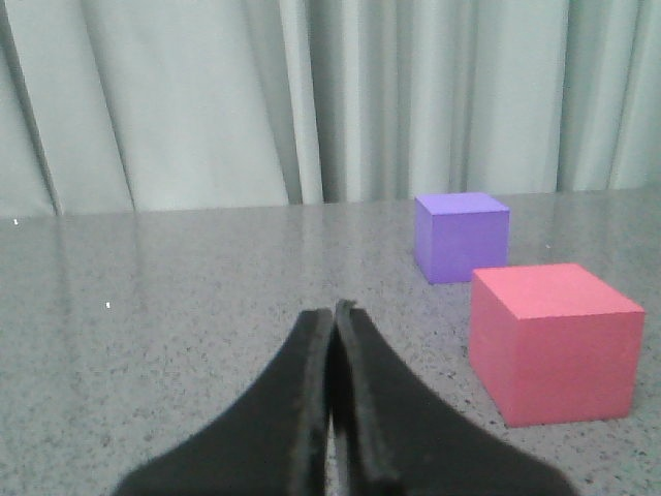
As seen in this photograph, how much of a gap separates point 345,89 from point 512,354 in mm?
443

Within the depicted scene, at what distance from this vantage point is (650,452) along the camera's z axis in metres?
0.23

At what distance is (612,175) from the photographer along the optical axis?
2.224 feet

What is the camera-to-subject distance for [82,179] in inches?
24.71

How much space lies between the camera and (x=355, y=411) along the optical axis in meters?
0.08

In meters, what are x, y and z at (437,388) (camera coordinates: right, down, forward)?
(0.057, 0.088, 0.276)

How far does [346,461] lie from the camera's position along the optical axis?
0.09 meters

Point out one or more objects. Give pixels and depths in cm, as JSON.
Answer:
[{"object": "pink-red cube", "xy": [557, 342], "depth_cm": 23.2}, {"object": "curtain", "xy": [208, 103], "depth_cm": 61.1}, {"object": "purple cube", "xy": [462, 236], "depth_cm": 39.3}]

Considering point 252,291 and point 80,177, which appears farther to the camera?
point 80,177

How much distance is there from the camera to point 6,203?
2.083ft

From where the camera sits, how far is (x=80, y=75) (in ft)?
1.92

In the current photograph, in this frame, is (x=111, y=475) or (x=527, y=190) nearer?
(x=111, y=475)

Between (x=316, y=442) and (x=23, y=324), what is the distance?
368mm

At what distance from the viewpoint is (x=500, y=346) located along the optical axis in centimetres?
25.0

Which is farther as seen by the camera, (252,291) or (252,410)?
(252,291)

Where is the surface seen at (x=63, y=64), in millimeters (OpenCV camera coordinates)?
(-304, -182, 581)

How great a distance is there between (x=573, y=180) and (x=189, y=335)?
1.836 ft

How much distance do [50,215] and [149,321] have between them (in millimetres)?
374
